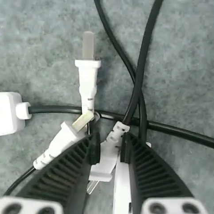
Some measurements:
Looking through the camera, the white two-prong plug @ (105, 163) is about 131 millimeters away.
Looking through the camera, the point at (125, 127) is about 132 millimeters away.
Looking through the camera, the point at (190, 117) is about 130 millimeters away.
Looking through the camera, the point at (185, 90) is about 130 millimeters away.
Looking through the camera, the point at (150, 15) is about 134 millimeters away.
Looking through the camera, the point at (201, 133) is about 129 millimeters away.
